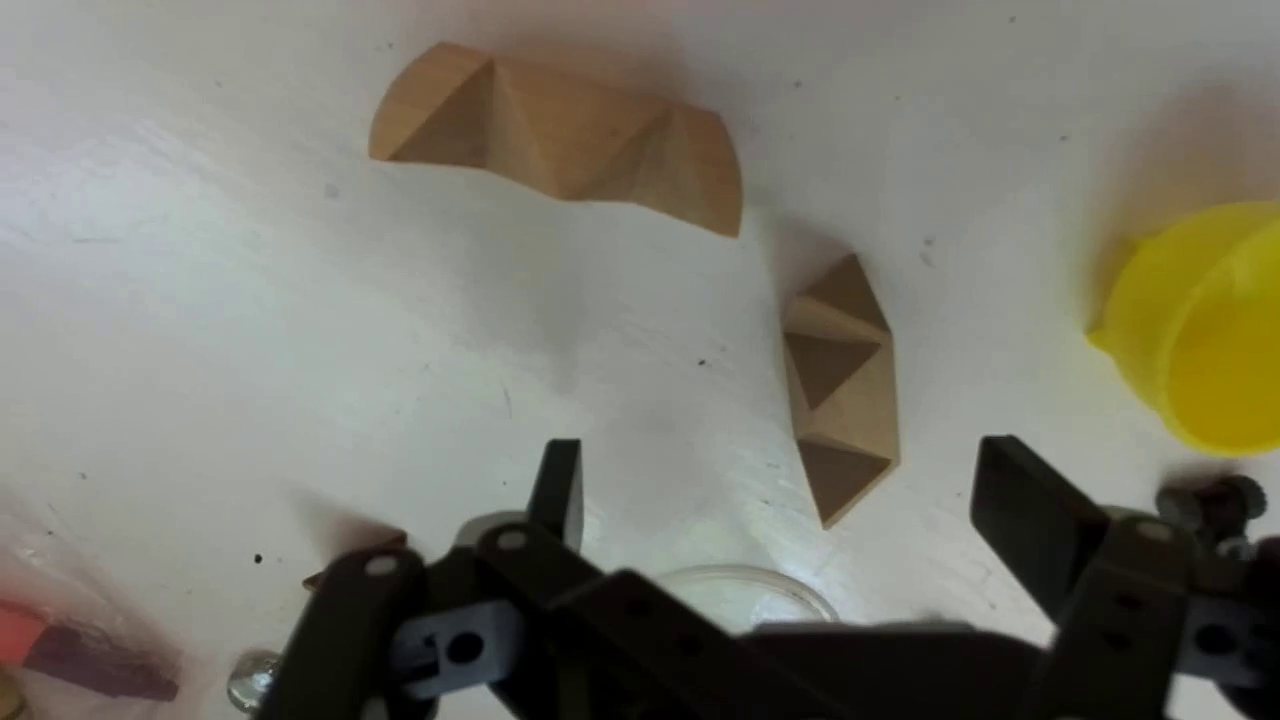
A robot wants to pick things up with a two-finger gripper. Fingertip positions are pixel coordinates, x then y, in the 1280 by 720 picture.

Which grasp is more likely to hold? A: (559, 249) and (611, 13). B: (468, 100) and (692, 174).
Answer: A

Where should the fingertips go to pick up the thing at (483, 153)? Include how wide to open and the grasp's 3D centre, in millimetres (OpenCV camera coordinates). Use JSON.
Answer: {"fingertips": [[549, 238], [590, 17]], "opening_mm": 45, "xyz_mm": [-16, -48, 153]}

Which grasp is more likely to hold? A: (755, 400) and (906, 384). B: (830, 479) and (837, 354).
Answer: A

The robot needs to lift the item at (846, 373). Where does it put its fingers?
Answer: [[744, 406], [917, 373]]

